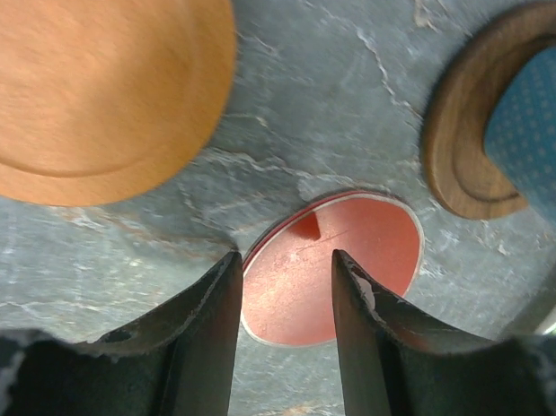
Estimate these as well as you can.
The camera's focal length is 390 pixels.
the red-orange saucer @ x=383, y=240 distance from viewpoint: 17 centimeters.
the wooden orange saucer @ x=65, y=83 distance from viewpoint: 10 centimeters.
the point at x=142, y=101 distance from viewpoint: 11 centimeters.
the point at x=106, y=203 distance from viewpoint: 13 centimeters.
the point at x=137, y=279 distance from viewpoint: 14 centimeters.
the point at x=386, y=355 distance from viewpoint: 6 centimeters.
